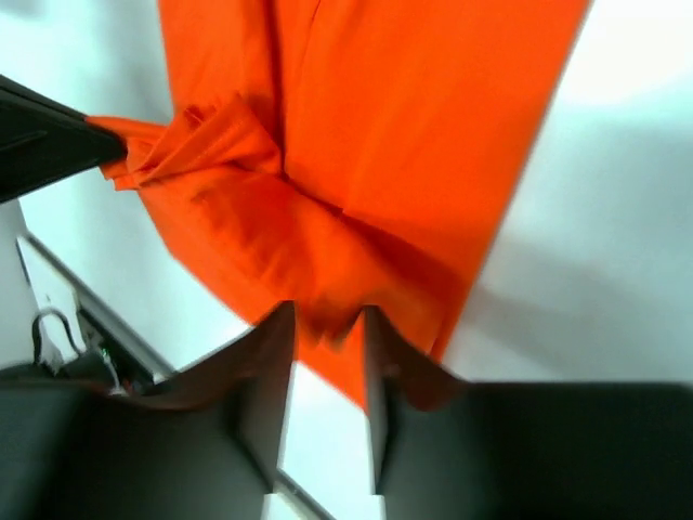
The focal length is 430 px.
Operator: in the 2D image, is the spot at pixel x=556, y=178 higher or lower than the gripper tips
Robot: higher
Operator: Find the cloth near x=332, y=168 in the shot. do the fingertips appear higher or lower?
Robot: lower
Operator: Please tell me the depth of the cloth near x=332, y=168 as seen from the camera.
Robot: 21.9 centimetres
